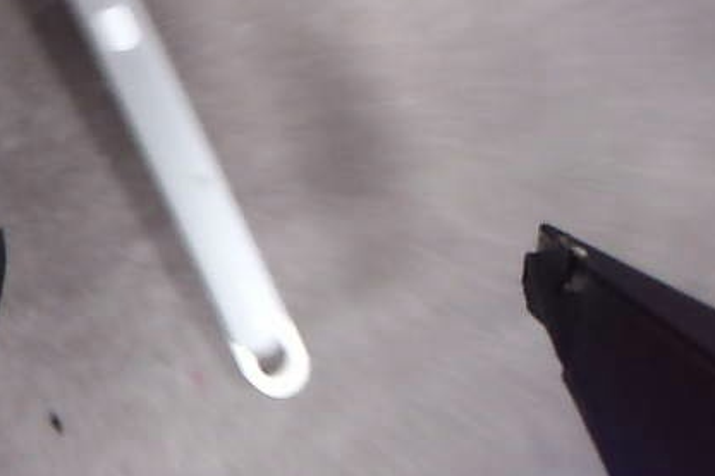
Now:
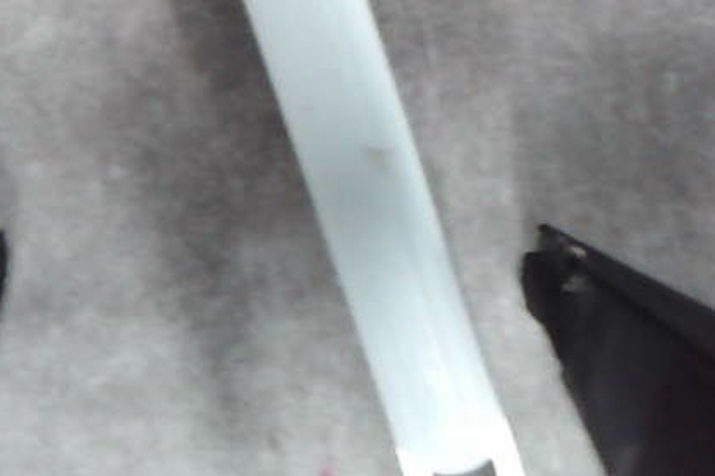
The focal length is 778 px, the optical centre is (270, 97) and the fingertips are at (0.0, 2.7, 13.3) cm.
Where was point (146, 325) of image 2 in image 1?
[85, 302]
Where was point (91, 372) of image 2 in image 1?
[55, 335]
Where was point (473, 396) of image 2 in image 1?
[267, 297]
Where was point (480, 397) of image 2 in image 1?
[271, 297]
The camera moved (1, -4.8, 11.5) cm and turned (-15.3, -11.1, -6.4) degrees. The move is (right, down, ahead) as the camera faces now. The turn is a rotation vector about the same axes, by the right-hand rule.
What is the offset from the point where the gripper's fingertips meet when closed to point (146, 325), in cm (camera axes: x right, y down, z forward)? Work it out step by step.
Same point in image 1: (85, 302)
Lens distortion: small
Corrected for the turn = (85, 302) rotated by (15.3, 11.1, 6.4) degrees = (234, 75)
Shift in y = 75 - 325 = -250 px
Pixels from centre = 75 - 97 = -22 px
Depth = (focal length × move down - pixels from centre × move ahead) / shift = (778 × (-4.8) - (-22) × 11.5) / (-250) = (-3734.4 - (-253)) / (-250) = -3481.4 / (-250) = 13.9 cm
Right of the camera = (x - centre x) × depth / focal length = (146 - 270) × 13.9 / 778 = -2.2 cm
Down from the camera = (y - centre y) × depth / focal length = (325 - 97) × 13.9 / 778 = 4.1 cm
From the fingertips = (right, down, depth) - fingertips = (-2.2, 4.1, 13.9) - (0.0, 2.7, 13.3) = (-2.2, 1.4, 0.6) cm
Between the fingers? maybe
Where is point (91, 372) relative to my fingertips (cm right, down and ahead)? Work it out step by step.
Same point in image 1: (55, 335)
Lens distortion: small
Corrected for the turn = (55, 335) rotated by (15.3, 11.1, 6.4) degrees = (205, 101)
Shift in y = 101 - 372 = -271 px
Pixels from centre = 101 - 97 = 4 px
Depth = (focal length × move down - pixels from centre × move ahead) / shift = (778 × (-4.8) - 4 × 11.5) / (-271) = (-3734.4 - 46) / (-271) = -3780.4 / (-271) = 13.9 cm
Right of the camera = (x - centre x) × depth / focal length = (91 - 270) × 13.9 / 778 = -3.2 cm
Down from the camera = (y - centre y) × depth / focal length = (372 - 97) × 13.9 / 778 = 4.9 cm
From the fingertips = (right, down, depth) - fingertips = (-3.2, 4.9, 13.9) - (0.0, 2.7, 13.3) = (-3.2, 2.2, 0.6) cm
Between the fingers? no
